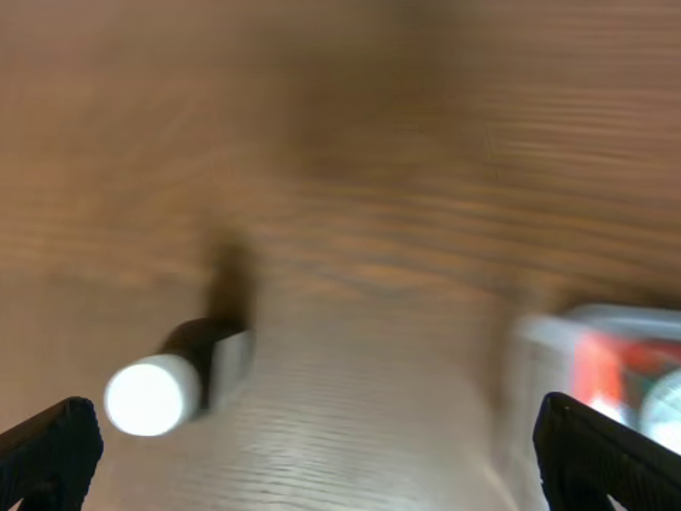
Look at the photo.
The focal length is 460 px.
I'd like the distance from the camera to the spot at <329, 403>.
284 millimetres.
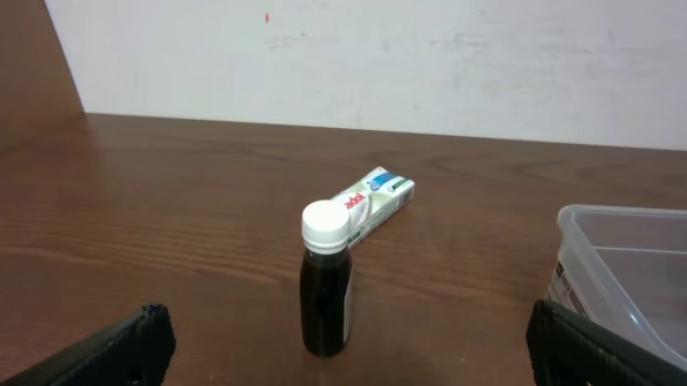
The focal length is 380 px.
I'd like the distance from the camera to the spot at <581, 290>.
234 millimetres.
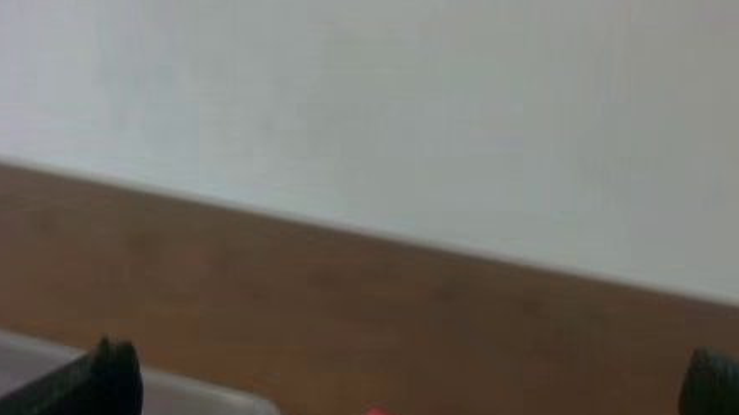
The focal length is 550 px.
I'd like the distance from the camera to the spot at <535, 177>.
580 millimetres.
